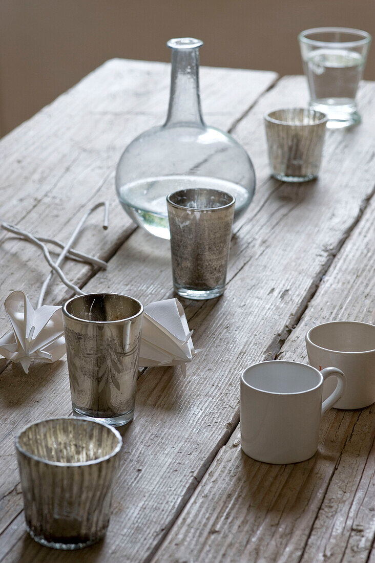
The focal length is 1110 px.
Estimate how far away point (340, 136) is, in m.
1.827
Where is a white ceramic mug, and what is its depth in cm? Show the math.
Position in the image: (284, 410)
Opposite edges: (258, 460), (306, 366)
Apparent size = sqrt((306 - 258)^2 + (460 - 366)^2) = 106 px
Real size: about 8.7 cm
Distance = focal length * real size / apparent size = 1110 * 8.7 / 106 = 91.1 cm
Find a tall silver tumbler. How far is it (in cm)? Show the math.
Position in the image: (103, 355)
Opposite edges: (101, 293), (106, 423)
Apparent size = sqrt((106 - 101)^2 + (423 - 293)^2) = 130 px
Real size: about 11.0 cm
Distance = focal length * real size / apparent size = 1110 * 11.0 / 130 = 93.9 cm
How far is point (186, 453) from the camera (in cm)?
93.5
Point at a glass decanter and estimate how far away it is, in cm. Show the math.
Position in the image: (181, 152)
Opposite edges: (161, 236), (202, 42)
Apparent size = sqrt((202 - 161)^2 + (236 - 42)^2) = 198 px
Real size: about 24.6 cm
Distance = focal length * real size / apparent size = 1110 * 24.6 / 198 = 137.9 cm
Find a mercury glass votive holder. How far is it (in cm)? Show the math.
Position in the image: (67, 479)
Opposite edges: (65, 548), (69, 417)
Apparent size = sqrt((69 - 65)^2 + (548 - 417)^2) = 131 px
Real size: about 9.7 cm
Distance = focal length * real size / apparent size = 1110 * 9.7 / 131 = 82.2 cm
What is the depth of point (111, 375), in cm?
94.3
